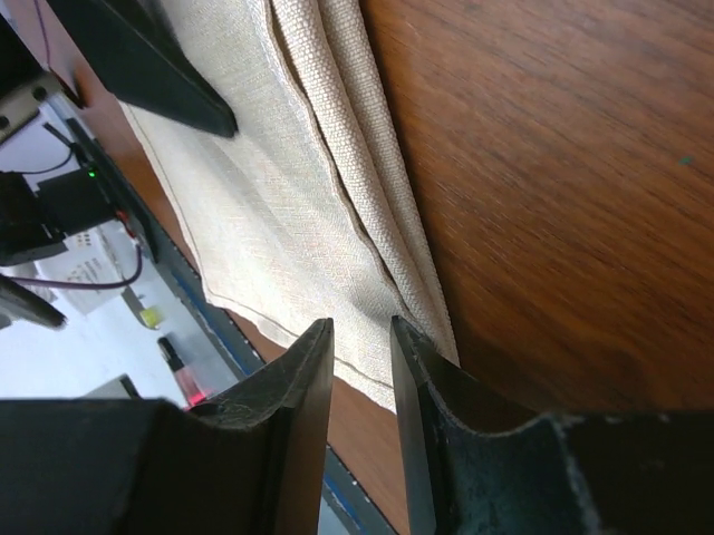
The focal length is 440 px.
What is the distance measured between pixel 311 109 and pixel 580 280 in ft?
0.259

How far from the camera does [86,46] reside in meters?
0.170

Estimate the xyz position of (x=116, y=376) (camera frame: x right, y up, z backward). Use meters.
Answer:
(-1.384, -0.565, -2.413)

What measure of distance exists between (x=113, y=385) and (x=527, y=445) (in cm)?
279.6

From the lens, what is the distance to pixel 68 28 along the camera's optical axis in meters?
0.166

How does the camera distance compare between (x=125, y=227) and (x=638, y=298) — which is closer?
(x=638, y=298)

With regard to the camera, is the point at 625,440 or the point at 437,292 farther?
the point at 437,292

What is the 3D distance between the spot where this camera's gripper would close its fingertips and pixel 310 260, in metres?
0.039

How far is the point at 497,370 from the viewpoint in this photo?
4.91 inches

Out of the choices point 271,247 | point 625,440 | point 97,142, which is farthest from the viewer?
point 97,142

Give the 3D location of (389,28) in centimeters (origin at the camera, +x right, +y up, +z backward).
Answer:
(0.5, 5.4, -9.6)

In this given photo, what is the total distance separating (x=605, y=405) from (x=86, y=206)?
1.665 feet

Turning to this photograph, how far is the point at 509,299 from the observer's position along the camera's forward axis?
0.354 feet

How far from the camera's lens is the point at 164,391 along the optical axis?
242.9 centimetres

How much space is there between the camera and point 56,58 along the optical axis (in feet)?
1.381

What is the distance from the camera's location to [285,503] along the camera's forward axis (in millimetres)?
67

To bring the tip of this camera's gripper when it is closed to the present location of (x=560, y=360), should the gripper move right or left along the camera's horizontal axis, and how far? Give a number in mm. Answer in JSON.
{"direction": "right", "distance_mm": 48}

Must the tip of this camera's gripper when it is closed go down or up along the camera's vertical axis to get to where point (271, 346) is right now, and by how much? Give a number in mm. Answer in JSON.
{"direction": "down", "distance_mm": 32}

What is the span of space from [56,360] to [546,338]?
2.879 m

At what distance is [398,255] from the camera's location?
121 millimetres

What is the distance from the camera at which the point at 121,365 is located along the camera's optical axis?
243.6 centimetres

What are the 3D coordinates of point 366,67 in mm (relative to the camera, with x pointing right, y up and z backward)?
(0, 48, -101)

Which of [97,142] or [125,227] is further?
[125,227]

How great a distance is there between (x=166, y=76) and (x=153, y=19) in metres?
0.031

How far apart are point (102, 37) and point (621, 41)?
17.5cm

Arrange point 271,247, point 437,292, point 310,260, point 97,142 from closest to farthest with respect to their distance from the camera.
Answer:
point 437,292
point 310,260
point 271,247
point 97,142

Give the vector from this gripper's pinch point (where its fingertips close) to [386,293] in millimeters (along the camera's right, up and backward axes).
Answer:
(8, 12, 10)
